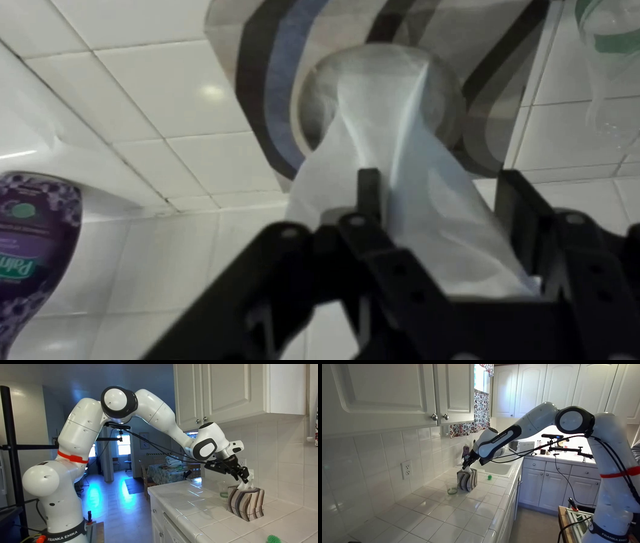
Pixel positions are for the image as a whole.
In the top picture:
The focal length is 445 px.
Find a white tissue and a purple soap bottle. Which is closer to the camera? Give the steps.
White tissue: at (378, 122), depth ~ 16.2 cm
Purple soap bottle: at (19, 250), depth ~ 41.2 cm
Comparison: 16.2 < 41.2
Answer: white tissue
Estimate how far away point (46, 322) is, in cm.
47.7
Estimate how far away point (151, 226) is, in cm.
52.4
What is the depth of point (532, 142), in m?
0.415
